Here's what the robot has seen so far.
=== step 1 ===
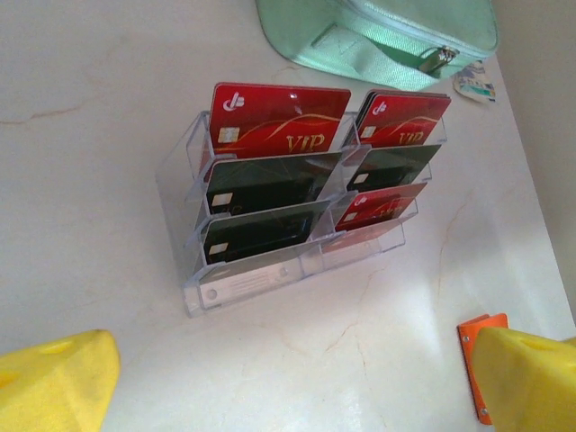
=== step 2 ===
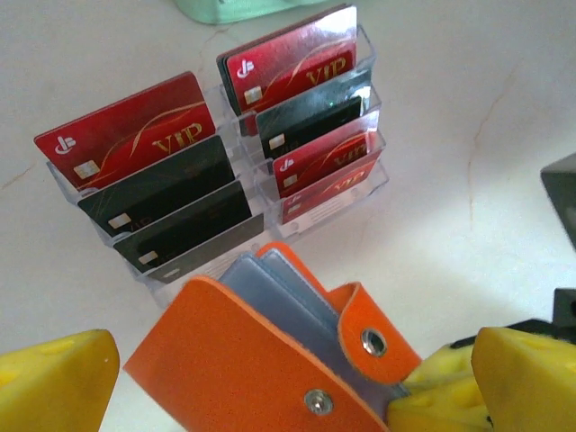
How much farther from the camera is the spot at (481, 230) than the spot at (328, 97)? 9.7 cm
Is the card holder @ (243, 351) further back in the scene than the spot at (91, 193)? No
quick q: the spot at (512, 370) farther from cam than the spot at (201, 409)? No
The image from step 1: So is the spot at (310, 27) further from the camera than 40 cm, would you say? No
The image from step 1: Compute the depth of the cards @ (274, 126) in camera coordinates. 19.0 cm
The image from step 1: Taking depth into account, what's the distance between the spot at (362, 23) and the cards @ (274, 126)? 15.8 cm
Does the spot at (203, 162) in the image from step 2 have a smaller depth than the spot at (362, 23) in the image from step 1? Yes
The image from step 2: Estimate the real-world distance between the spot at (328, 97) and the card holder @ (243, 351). 17.1 cm
